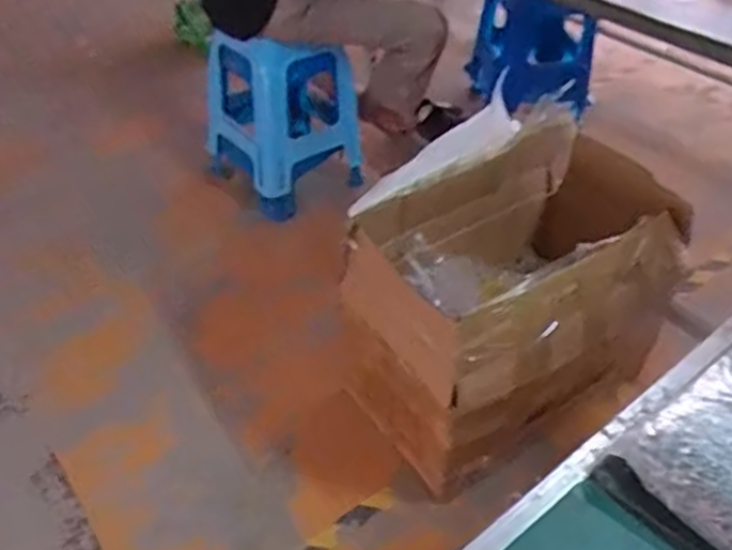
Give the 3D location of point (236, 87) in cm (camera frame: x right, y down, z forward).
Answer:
(-41.4, -60.0, 223.6)

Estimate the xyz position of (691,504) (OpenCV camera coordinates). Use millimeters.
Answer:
(263, 185, 564)

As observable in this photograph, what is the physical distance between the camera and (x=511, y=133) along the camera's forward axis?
153.6 centimetres

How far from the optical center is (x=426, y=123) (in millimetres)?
2529

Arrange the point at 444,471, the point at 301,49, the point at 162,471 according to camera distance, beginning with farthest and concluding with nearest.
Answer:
the point at 301,49
the point at 162,471
the point at 444,471

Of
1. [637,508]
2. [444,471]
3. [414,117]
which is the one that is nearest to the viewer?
[637,508]

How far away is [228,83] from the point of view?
88.28 inches

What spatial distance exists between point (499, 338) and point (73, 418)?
108.6cm

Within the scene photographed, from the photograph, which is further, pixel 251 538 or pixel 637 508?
pixel 251 538

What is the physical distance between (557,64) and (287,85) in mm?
1119

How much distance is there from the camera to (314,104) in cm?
212.9

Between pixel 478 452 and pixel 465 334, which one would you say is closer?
pixel 465 334

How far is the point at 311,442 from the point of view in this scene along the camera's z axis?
1614 millimetres

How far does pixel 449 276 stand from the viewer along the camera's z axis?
151.1 centimetres

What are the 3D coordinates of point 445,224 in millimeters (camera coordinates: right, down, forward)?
(173, -111, 1530)

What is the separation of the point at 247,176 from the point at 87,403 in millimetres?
816

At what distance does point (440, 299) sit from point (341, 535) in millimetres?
518

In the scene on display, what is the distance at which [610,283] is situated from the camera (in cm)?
130.3

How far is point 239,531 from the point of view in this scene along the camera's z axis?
1.389 m

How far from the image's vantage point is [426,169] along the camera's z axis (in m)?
1.441

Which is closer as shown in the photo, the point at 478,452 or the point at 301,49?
the point at 478,452

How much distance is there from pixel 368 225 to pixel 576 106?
137.9 centimetres

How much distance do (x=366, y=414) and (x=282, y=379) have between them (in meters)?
0.248
